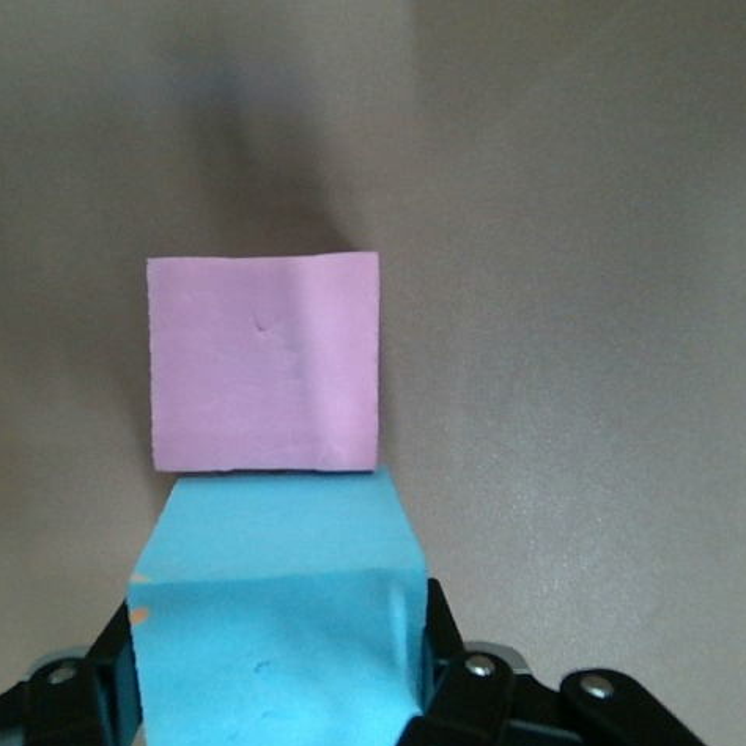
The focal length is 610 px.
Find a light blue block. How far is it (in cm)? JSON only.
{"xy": [277, 586], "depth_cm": 11.8}
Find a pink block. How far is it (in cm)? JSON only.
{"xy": [263, 342], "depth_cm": 16.1}
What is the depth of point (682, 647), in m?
0.224
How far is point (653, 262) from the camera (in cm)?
21.1
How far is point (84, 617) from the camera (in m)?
0.237
